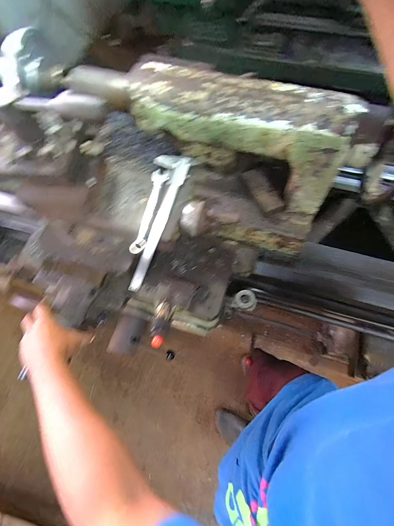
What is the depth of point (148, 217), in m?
0.486
